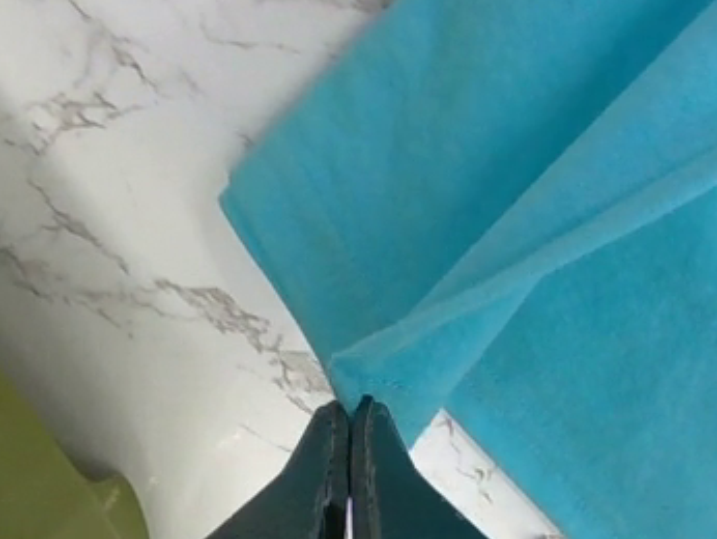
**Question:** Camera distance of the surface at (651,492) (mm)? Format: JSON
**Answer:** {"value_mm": 218}

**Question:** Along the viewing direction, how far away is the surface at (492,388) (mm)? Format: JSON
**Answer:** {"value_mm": 220}

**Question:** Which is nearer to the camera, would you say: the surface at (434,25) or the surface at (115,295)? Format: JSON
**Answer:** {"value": "surface at (434,25)"}

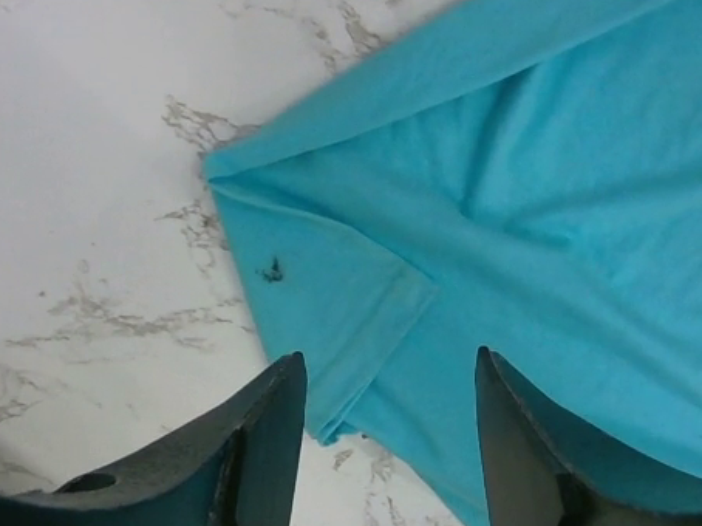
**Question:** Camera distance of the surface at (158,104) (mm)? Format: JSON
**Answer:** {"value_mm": 284}

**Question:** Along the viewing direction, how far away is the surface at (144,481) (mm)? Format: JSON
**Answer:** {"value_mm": 74}

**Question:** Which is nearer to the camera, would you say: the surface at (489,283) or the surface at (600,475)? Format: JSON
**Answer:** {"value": "surface at (600,475)"}

